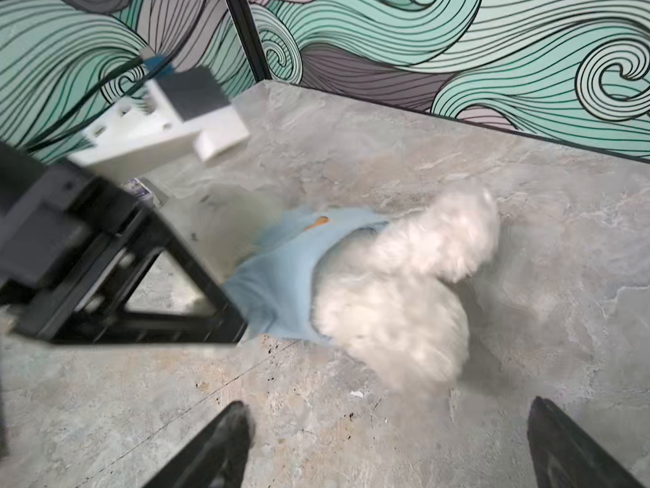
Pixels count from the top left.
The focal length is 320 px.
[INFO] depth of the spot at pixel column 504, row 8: 41 cm
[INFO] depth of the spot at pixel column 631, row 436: 20 cm
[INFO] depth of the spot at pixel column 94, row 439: 32 cm
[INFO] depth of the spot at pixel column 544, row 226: 33 cm
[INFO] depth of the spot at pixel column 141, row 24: 64 cm
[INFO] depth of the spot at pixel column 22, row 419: 35 cm
